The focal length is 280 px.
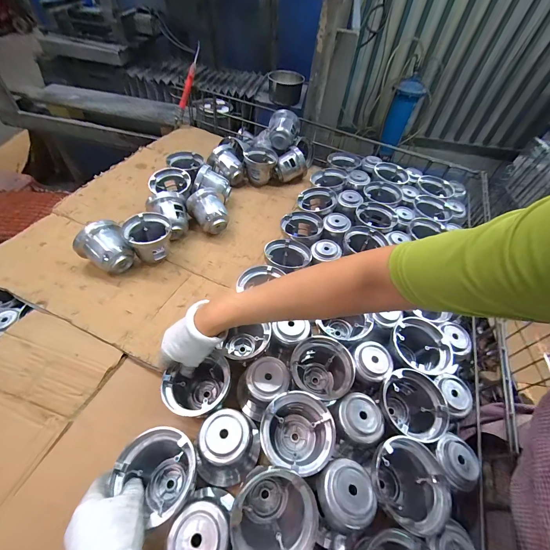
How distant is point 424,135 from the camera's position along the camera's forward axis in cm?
218.3

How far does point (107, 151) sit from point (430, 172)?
1.302 metres

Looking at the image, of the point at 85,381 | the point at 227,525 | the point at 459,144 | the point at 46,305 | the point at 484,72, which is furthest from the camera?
the point at 459,144

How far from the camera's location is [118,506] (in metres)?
0.273

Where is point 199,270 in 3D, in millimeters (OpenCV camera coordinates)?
(-166, -11, 617)

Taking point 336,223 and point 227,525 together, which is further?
point 336,223

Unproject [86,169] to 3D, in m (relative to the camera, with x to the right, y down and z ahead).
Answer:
(-0.935, -0.522, 1.388)

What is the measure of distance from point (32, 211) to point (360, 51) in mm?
2048

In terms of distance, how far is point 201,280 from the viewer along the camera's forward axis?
597mm

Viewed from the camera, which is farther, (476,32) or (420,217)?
(476,32)

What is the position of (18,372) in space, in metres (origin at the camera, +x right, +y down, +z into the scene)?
(-0.402, 0.153, 0.438)

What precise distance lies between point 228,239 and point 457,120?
2.363 meters

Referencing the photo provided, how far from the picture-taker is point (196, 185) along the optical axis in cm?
70.3

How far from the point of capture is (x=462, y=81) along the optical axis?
1.894 metres

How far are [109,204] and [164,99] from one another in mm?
819

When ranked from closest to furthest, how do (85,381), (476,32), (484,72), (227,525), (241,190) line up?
(227,525), (85,381), (241,190), (476,32), (484,72)

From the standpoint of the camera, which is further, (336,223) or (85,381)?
(336,223)

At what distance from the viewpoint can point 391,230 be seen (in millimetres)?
618

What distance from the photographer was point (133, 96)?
1269 mm

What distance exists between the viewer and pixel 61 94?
1246 mm

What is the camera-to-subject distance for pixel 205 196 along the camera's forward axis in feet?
2.136

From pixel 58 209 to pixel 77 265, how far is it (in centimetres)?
22.6

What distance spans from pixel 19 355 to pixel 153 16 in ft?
4.740
